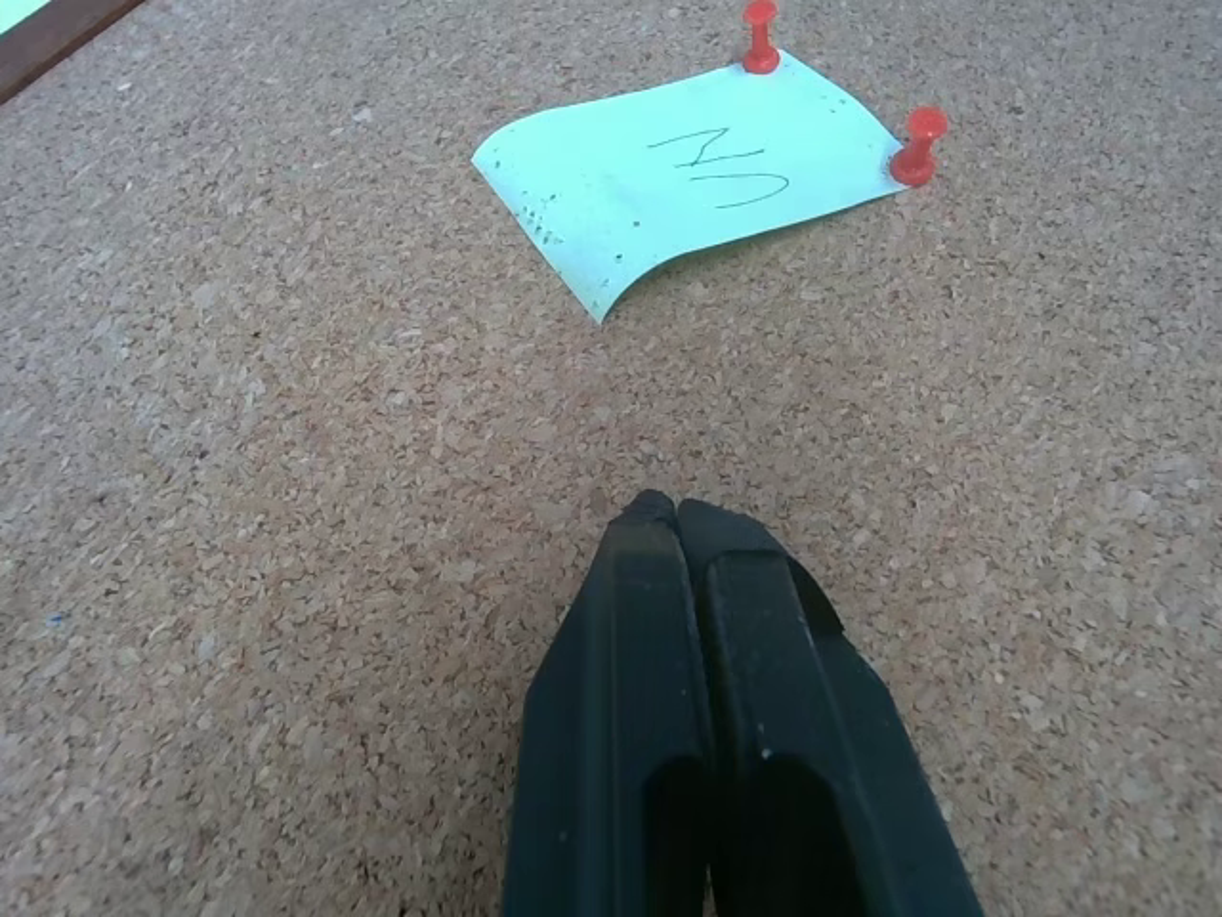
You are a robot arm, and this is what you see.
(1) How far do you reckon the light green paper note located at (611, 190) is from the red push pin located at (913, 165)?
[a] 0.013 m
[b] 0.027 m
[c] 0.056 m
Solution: c
